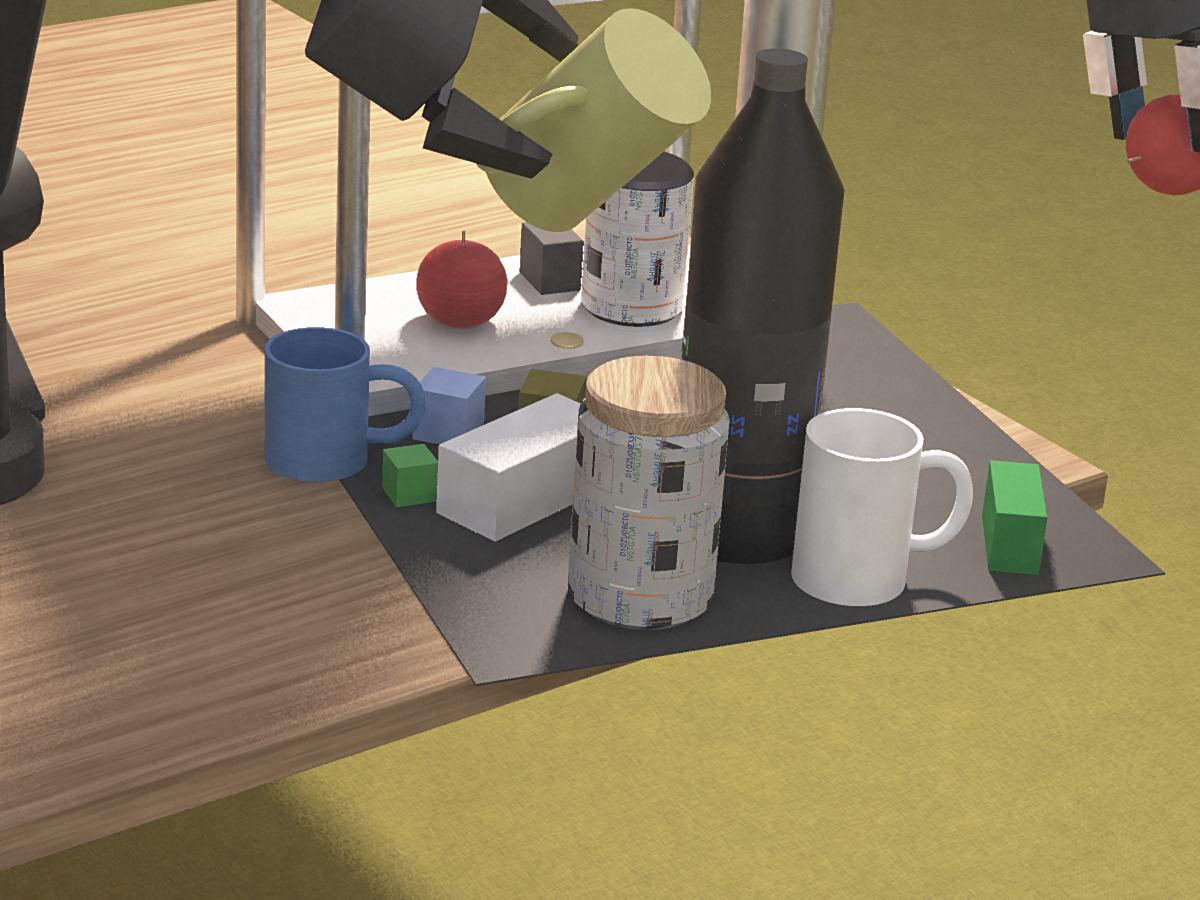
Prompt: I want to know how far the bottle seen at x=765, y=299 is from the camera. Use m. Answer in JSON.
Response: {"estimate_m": 1.60}

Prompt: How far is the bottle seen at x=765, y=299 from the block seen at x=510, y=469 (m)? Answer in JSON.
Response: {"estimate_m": 0.20}

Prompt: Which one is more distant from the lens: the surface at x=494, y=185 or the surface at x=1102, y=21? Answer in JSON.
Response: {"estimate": "surface at x=1102, y=21"}

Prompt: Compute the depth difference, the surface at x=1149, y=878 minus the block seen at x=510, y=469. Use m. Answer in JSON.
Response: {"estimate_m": 0.90}

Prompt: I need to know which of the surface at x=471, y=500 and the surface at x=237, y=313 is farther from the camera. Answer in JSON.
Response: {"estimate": "surface at x=237, y=313"}

